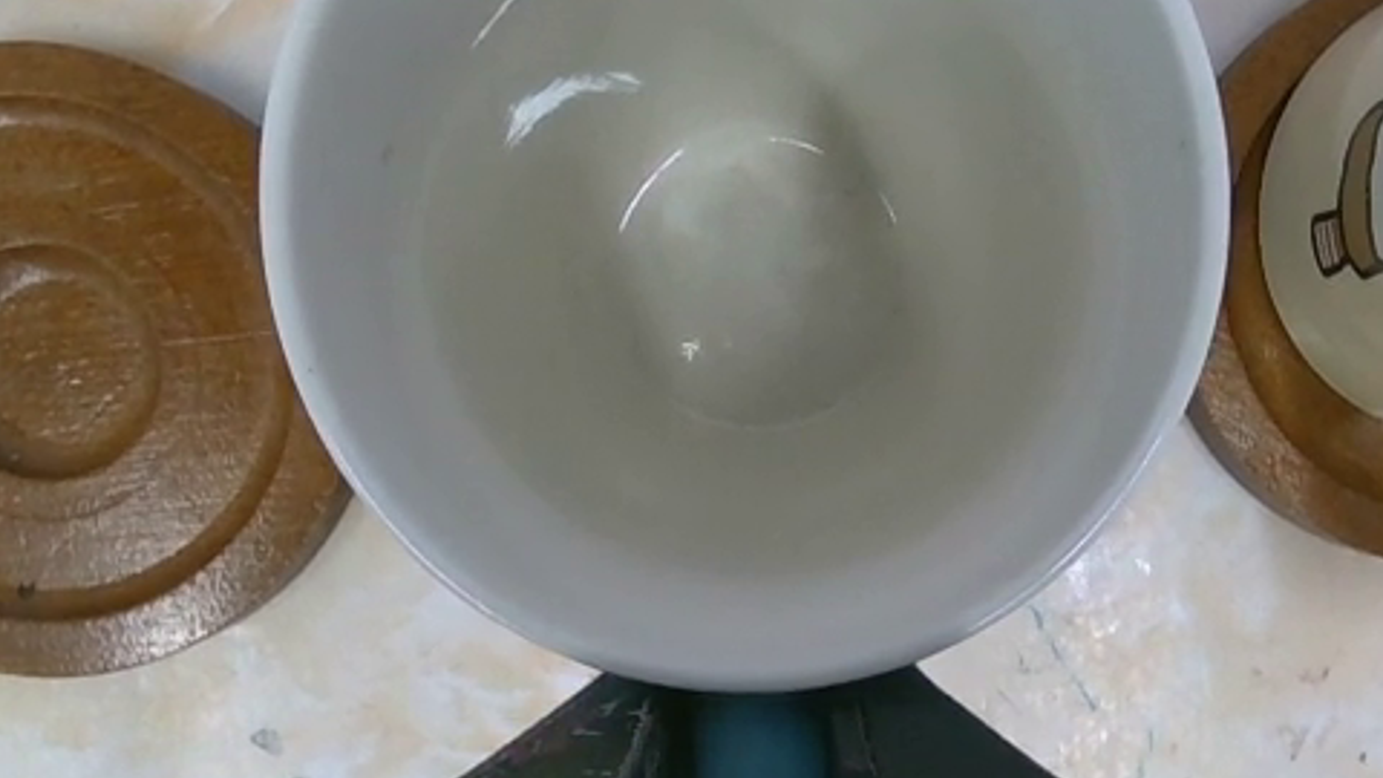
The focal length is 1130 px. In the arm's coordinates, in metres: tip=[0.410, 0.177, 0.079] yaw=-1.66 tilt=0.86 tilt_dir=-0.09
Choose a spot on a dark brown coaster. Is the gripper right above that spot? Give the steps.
Dark brown coaster: pixel (105, 471)
Going straight down, the gripper lands at: (772, 603)
Error right in the image: about -0.117 m
Error up in the image: about 0.015 m
Image right, in the arm's axes = (cos(yaw), sin(yaw)) = (cos(-1.66), sin(-1.66)) = (-0.089, -0.996)
Image up, in the arm's axes = (-sin(yaw), cos(yaw)) = (0.996, -0.089)
Move = error right * image right + error up * image up = -0.117 * (-0.089, -0.996) + 0.015 * (0.996, -0.089) = (0.025, 0.115) m
Target = tip + move = (0.410, 0.177) + (0.025, 0.115) = (0.435, 0.292) m
Distance to move = sqrt(0.025^2 + 0.115^2) = 0.118 m
Lined up (within 0.02 m)? 0.118 >= 0.02, so no
